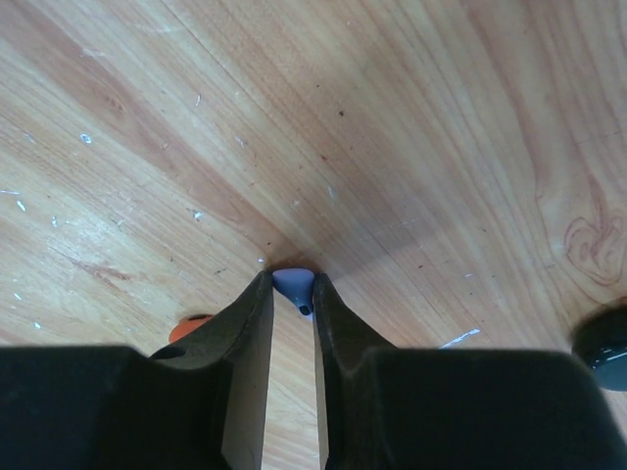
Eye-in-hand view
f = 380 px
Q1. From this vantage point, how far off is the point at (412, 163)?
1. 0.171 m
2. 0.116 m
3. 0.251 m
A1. 2

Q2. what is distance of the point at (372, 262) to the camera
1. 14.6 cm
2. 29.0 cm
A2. 1

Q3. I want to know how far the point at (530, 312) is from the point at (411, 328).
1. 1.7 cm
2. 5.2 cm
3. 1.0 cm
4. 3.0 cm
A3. 2

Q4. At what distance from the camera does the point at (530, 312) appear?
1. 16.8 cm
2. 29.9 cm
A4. 1

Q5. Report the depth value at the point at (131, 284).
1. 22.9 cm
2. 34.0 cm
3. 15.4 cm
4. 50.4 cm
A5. 3

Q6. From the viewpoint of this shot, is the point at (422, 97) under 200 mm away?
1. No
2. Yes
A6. 2

